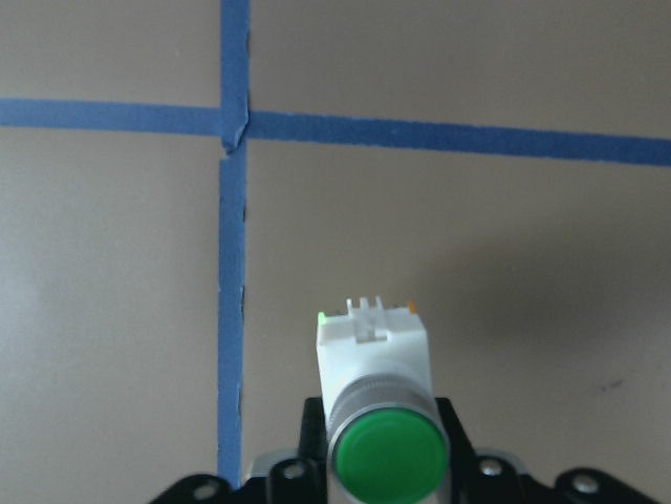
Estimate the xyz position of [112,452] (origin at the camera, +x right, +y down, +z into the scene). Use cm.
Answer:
(-9.5, 8.4, 20.1)

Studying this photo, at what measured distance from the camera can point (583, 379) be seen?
19.2 centimetres

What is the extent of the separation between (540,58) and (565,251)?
2.77 inches

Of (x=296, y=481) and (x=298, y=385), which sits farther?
(x=298, y=385)

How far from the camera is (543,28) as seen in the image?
167 millimetres

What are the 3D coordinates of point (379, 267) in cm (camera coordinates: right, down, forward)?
(1.4, 0.7, 18.4)

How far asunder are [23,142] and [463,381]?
189mm

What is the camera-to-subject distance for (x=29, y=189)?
18.0 centimetres

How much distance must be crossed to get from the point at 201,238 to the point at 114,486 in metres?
0.115

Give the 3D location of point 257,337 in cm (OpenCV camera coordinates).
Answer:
(-3.3, 3.5, 19.0)

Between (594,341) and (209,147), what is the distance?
0.540ft

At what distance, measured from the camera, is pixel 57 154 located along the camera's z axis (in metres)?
0.177

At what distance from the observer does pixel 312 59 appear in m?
0.170

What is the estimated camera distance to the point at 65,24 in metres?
0.168

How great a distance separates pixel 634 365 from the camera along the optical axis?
0.191 m

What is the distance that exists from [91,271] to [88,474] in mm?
89

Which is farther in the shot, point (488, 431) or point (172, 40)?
point (488, 431)

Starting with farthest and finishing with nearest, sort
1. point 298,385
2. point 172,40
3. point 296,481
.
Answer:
point 298,385
point 172,40
point 296,481

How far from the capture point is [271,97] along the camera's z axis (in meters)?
0.172

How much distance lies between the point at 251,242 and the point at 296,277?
0.071 feet

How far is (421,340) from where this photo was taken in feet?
0.423

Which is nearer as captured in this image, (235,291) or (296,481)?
(296,481)

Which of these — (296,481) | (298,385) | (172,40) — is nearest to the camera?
(296,481)
